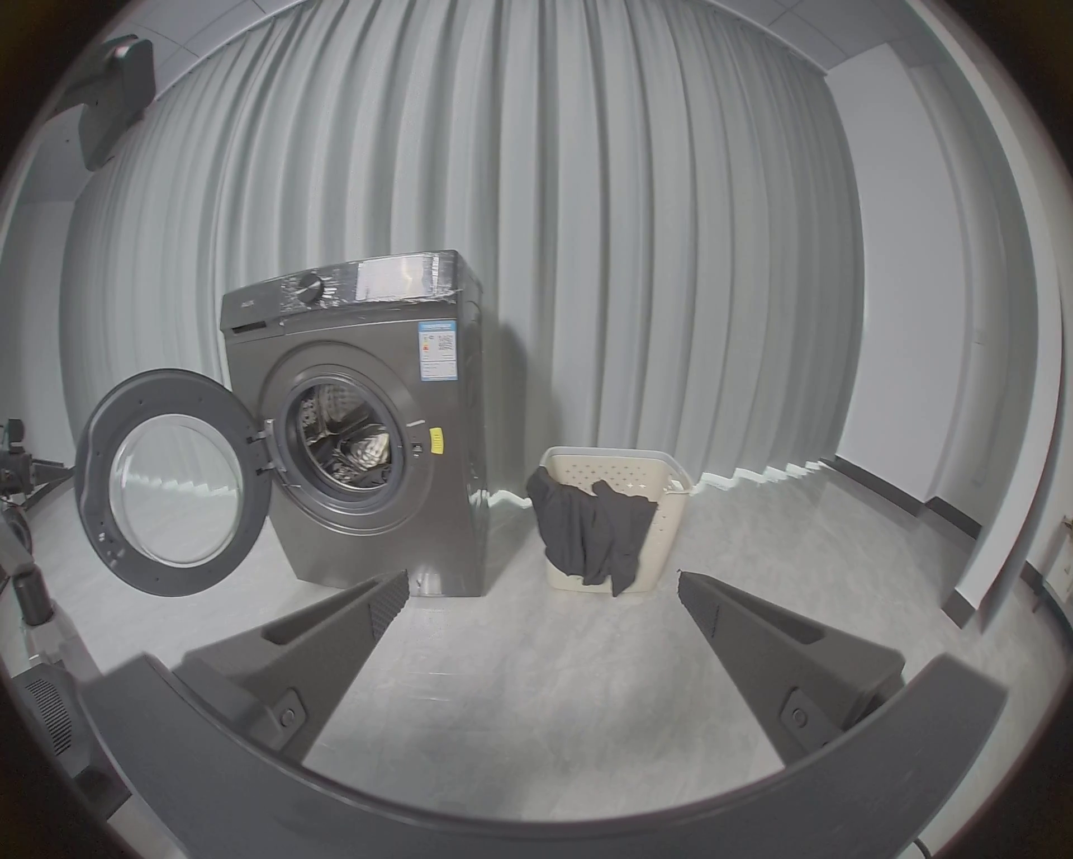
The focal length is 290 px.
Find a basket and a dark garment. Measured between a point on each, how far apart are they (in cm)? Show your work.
Basket: at (654, 475), depth ≈ 86.8 cm
Dark garment: at (594, 535), depth ≈ 63.2 cm
Offset in the image plane ≈ 25.6 cm
Depth offset = 86.8 - 63.2 = 23.6 cm
Straight-line distance = sqrt(offset in the image plane^2 + depth offset^2) = sqrt(25.6^2 + 23.6^2) = 34.8 cm
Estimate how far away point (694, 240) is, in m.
0.977
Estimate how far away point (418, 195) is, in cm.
80.4
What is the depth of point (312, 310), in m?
0.458
